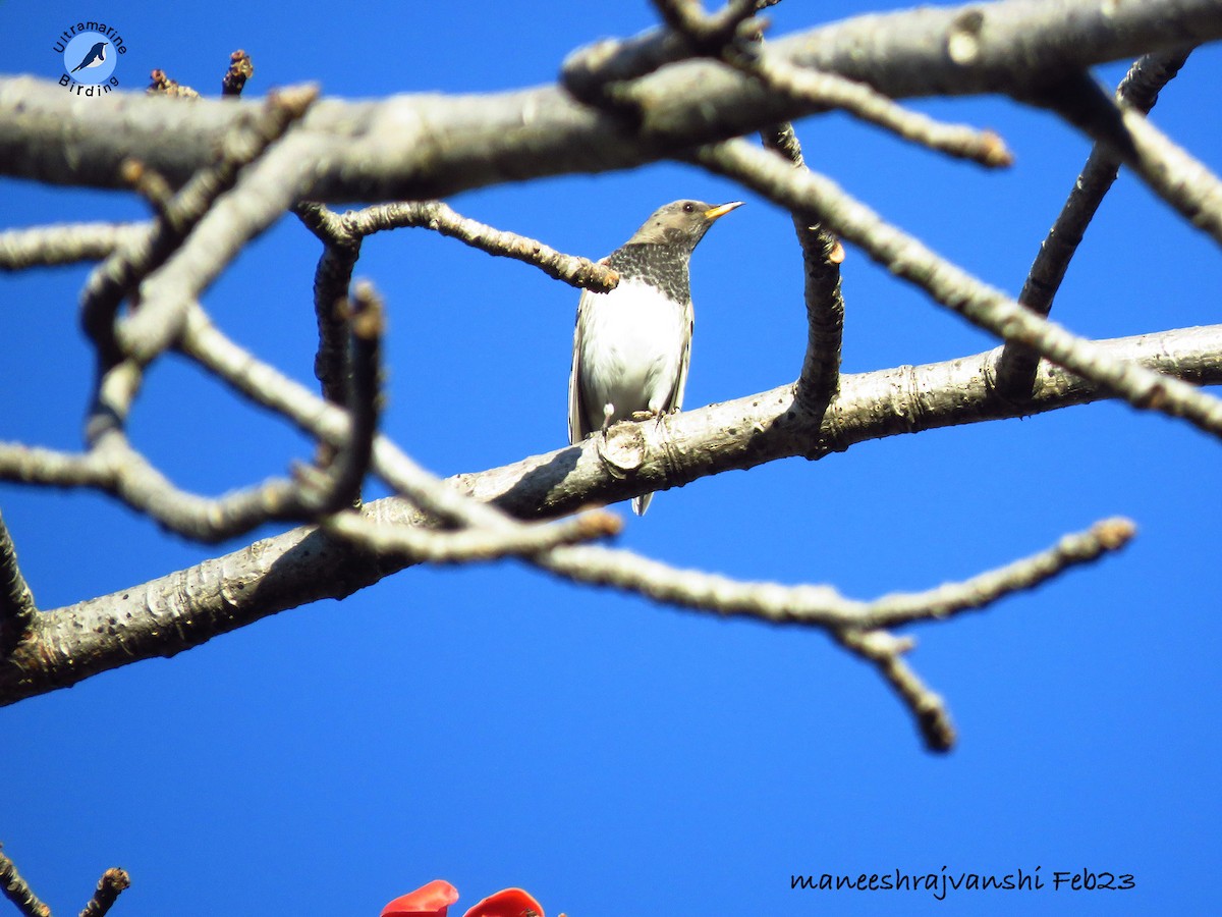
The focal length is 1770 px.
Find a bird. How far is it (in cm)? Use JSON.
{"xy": [640, 325], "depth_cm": 105.8}
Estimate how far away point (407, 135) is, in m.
0.52
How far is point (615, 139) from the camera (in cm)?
52.0
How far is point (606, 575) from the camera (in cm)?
50.4
